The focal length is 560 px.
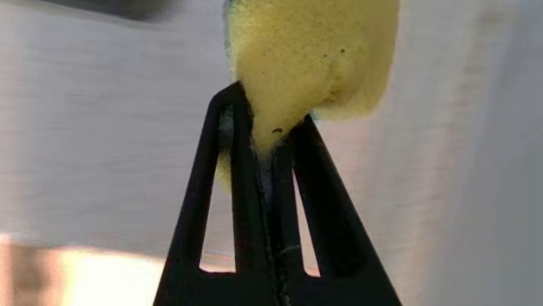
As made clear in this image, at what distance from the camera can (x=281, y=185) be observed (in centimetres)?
10.6

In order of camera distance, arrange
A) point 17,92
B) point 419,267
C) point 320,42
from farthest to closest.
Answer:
point 419,267 → point 17,92 → point 320,42

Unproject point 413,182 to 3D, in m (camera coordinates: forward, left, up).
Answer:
(0.257, -0.061, -0.013)

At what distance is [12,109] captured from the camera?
22.9 centimetres

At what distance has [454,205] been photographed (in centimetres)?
26.5

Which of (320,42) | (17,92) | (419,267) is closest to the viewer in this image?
(320,42)

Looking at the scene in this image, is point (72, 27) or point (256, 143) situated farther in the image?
point (72, 27)

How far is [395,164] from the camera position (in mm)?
260

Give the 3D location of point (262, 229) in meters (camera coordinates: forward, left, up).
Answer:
(0.095, 0.002, -0.013)

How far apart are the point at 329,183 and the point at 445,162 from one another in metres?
0.162

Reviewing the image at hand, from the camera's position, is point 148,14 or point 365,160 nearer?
point 148,14

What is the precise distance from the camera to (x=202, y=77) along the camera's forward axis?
9.92 inches

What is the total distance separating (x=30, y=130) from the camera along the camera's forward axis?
234 mm

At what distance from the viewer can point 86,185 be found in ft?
0.812

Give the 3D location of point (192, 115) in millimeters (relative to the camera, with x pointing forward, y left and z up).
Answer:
(254, 37, 17)

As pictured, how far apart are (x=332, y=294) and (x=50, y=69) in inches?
7.41

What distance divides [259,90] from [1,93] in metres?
0.159

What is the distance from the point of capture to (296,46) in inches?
4.48

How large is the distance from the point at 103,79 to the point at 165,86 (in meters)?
0.027

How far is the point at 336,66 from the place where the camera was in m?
0.116

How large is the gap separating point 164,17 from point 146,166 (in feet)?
0.221

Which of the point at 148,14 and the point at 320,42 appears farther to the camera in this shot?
the point at 148,14

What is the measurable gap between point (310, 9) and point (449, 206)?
17.2 cm
